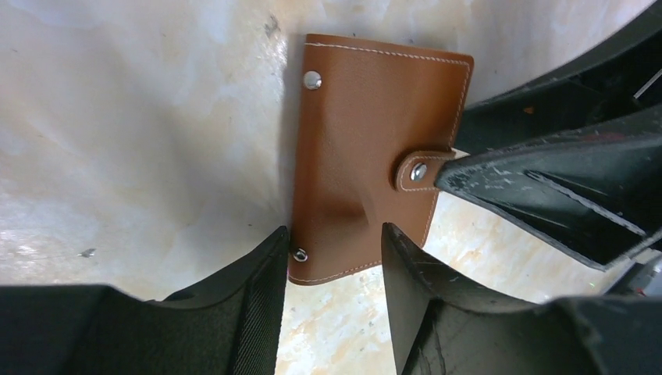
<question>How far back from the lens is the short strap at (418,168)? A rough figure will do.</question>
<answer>15 cm</answer>
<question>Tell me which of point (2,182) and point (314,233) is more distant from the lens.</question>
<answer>Point (314,233)</answer>
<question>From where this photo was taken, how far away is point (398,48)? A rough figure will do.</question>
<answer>13 cm</answer>
